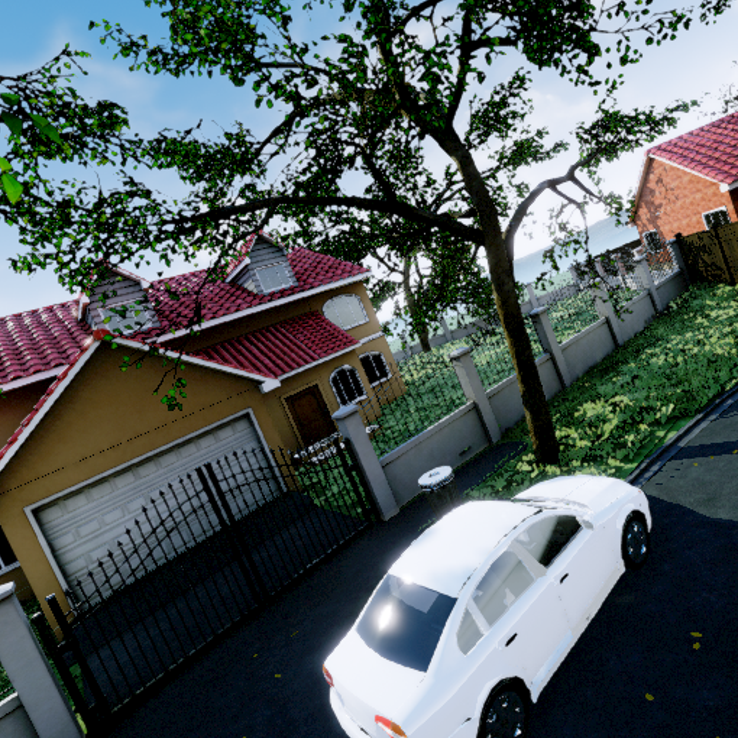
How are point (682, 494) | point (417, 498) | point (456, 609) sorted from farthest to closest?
point (417, 498)
point (682, 494)
point (456, 609)

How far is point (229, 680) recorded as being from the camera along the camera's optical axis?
267 inches

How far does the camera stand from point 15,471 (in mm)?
10272

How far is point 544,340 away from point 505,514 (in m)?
9.62

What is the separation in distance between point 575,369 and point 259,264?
44.2 feet

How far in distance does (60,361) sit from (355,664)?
15065 millimetres

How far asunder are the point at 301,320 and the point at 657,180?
68.0 ft

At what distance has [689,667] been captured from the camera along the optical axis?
4111mm

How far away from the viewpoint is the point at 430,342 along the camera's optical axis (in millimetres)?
40233

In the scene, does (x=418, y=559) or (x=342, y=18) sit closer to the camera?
(x=418, y=559)

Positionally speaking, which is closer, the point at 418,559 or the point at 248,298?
the point at 418,559

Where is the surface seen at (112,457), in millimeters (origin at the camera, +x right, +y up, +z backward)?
(-5894, -2043, -11197)

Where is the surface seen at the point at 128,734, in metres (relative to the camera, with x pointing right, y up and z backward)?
(-3.22, -4.92, -6.61)

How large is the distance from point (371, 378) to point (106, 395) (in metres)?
12.8

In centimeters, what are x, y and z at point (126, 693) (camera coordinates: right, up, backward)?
(-372, -501, -757)

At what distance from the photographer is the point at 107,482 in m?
11.2

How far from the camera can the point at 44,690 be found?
6560mm

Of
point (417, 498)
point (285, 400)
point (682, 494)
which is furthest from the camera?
point (285, 400)

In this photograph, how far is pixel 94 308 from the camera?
16.8 m

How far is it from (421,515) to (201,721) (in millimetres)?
4703

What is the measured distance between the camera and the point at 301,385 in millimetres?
18161

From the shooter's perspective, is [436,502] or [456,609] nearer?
[456,609]

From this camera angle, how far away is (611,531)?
5321 millimetres
